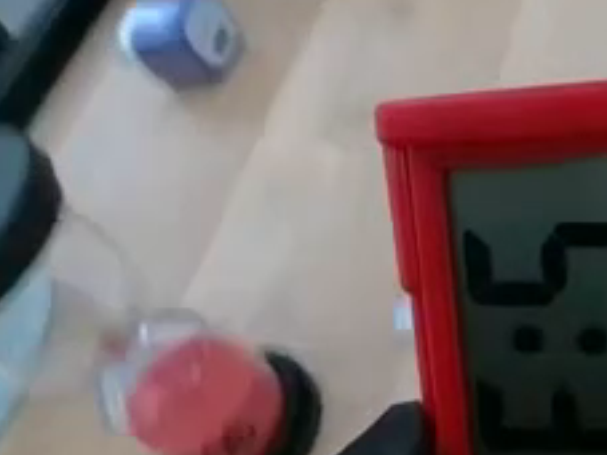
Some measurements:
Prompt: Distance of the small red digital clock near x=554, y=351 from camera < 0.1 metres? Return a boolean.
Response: True

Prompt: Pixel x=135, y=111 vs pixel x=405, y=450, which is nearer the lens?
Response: Pixel x=405, y=450.

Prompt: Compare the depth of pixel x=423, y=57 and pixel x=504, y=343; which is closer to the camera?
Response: Pixel x=504, y=343.

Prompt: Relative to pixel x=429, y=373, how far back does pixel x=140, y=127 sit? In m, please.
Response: Approximately 0.288 metres.

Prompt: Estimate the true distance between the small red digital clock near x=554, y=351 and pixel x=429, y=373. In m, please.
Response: Approximately 0.013 metres.

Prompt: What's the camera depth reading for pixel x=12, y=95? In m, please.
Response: Approximately 0.438 metres.

